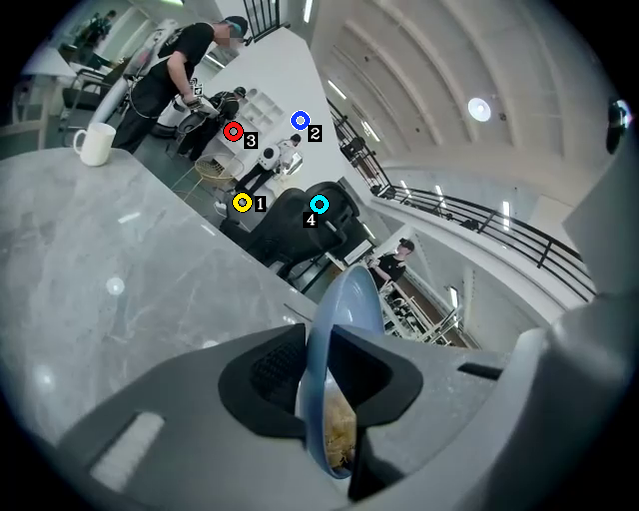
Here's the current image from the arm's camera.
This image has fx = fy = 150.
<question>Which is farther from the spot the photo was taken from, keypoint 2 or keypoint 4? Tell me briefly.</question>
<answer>Keypoint 2.</answer>
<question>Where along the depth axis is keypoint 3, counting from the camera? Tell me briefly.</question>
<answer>2.32m.</answer>
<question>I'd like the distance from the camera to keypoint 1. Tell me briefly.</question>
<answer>About 2.69m from the camera.</answer>
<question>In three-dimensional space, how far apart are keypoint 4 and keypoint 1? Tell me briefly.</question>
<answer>Somewhere around 2.61m.</answer>
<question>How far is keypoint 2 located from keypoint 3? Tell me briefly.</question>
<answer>About 1.40m, straight-line.</answer>
